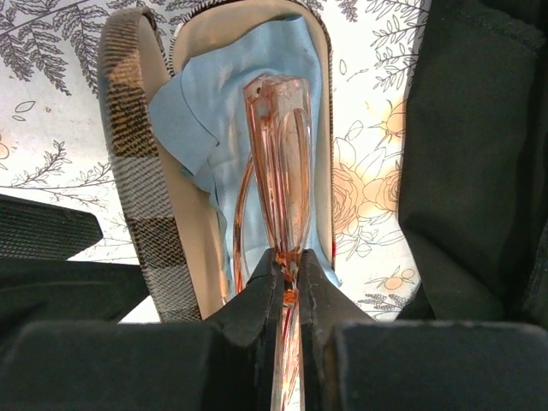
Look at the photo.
<question>What's the camera's distance to pixel (310, 309) in inches?</question>
<answer>The range from the camera to pixel (310, 309) is 3.3 in.</answer>
<question>What's the camera's distance to pixel (46, 28) in inches?</question>
<answer>The range from the camera to pixel (46, 28) is 5.6 in.</answer>
<question>What's the camera's distance to pixel (356, 282) in inches?</question>
<answer>The range from the camera to pixel (356, 282) is 8.8 in.</answer>
